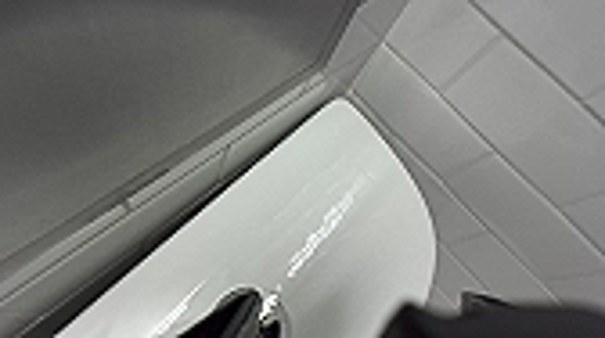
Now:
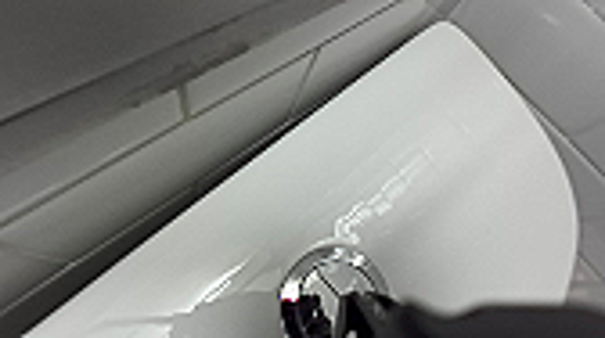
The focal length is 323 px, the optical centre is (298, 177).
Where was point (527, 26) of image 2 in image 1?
[399, 104]
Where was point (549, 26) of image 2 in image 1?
[412, 106]
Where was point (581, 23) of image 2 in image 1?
[430, 106]
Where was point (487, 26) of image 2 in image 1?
[374, 101]
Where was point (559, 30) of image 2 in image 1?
[419, 109]
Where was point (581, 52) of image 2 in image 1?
[434, 125]
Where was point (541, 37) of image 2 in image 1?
[409, 112]
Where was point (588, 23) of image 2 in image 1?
[434, 107]
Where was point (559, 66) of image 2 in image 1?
[423, 133]
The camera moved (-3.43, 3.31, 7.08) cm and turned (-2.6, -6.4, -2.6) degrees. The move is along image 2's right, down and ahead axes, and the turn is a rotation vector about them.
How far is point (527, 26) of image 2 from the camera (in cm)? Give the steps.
In image 1: (399, 104)
Lens distortion: small
With the camera's turn undone = (399, 104) rotated by (2.6, 6.4, 2.6) degrees = (445, 91)
Disparity in x = 445 - 527 = -82 px
Pixels from centre = 445 - 298 = 147 px
Depth = (focal length * move right - pixels from centre * move ahead) / disparity = (323 * (-3.43) - 147 * 7.08) / (-82) = (-1107.89 - 1040.76) / (-82) = -2148.65 / (-82) = 26.2 cm
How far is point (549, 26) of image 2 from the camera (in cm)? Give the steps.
In image 1: (412, 106)
Lens distortion: small
With the camera's turn undone = (412, 106) rotated by (2.6, 6.4, 2.6) degrees = (460, 93)
Disparity in x = 460 - 549 = -89 px
Pixels from centre = 460 - 298 = 162 px
Depth = (focal length * move right - pixels from centre * move ahead) / disparity = (323 * (-3.43) - 162 * 7.08) / (-89) = (-1107.89 - 1146.96) / (-89) = -2254.85 / (-89) = 25.3 cm
